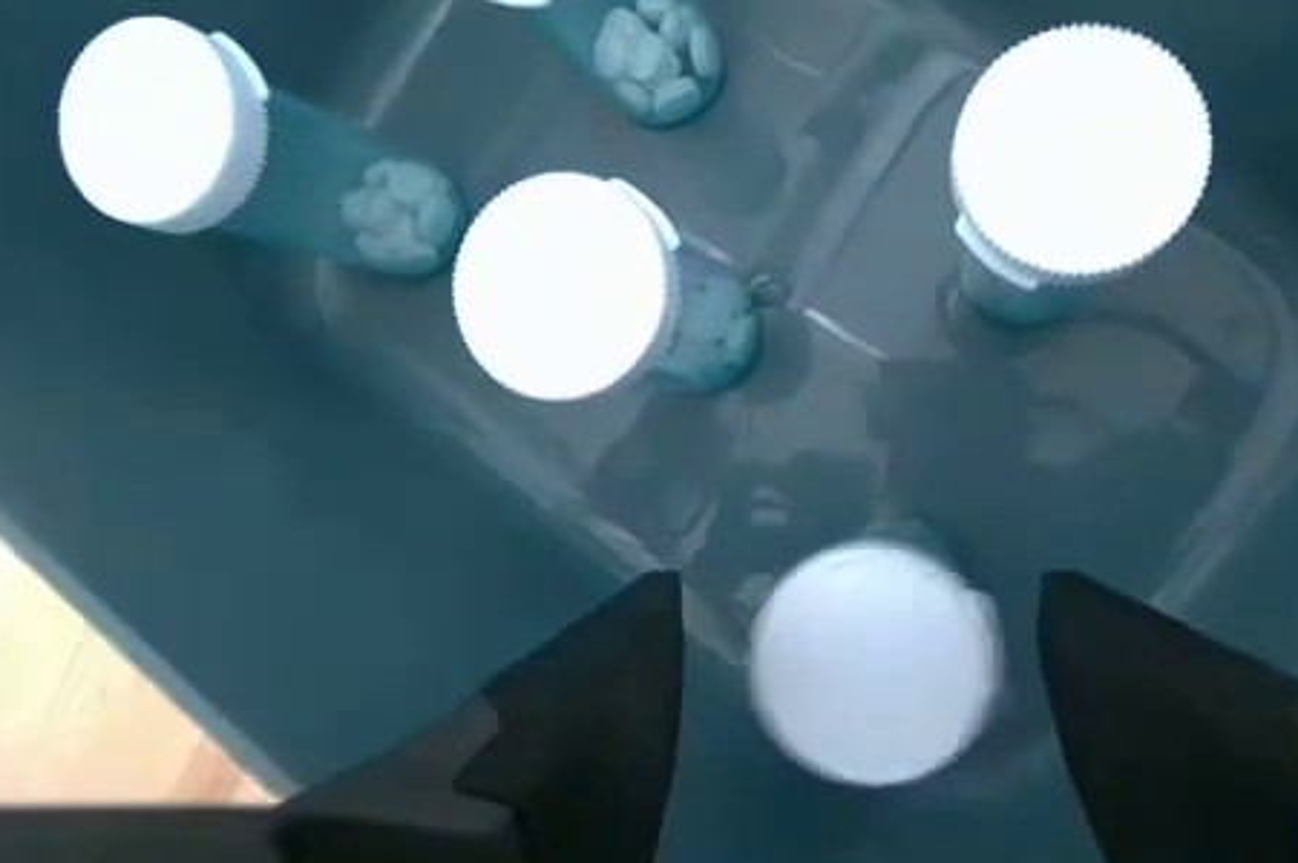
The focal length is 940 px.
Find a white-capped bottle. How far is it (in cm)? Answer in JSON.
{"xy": [1083, 116], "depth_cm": 9.9}
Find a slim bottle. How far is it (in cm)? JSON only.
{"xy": [202, 153], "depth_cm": 11.6}
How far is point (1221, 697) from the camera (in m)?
0.072
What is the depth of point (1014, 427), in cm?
16.1
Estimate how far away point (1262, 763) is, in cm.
6.5
